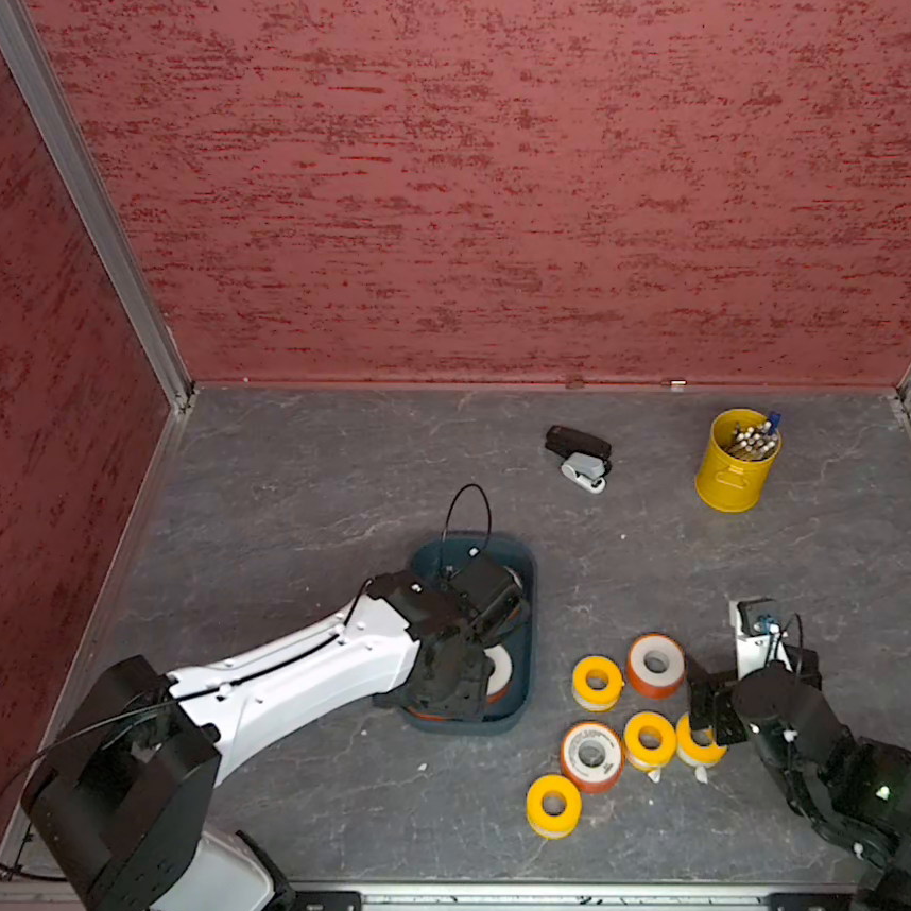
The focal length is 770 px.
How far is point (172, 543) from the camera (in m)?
1.050
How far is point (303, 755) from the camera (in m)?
0.866
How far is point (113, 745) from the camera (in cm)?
48.1
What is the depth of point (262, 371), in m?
1.255
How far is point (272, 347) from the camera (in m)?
1.216
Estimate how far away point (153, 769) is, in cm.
42.7
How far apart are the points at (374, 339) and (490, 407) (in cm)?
20.9
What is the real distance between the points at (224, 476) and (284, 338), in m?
0.235
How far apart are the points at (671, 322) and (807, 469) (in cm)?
29.9
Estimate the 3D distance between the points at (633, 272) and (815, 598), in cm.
51.0
